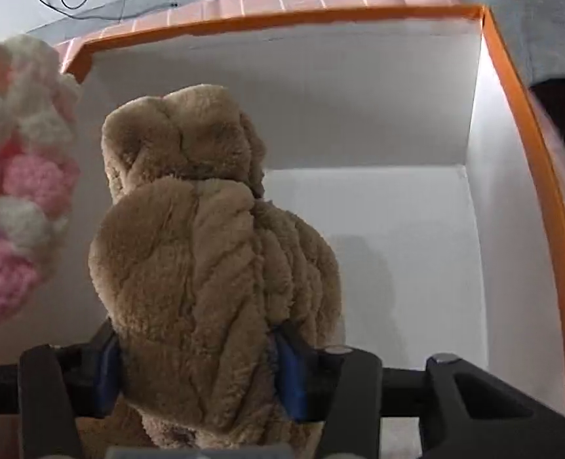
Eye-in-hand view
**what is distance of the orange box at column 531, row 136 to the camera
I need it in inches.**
about 6.4 inches

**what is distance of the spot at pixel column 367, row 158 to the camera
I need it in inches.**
about 11.8 inches

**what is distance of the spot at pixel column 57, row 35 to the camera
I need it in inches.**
about 53.6 inches

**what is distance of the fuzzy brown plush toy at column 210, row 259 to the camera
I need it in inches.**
about 4.6 inches

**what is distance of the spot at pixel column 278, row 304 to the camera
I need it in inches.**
about 4.9 inches

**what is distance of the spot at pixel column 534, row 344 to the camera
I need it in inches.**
about 6.3 inches

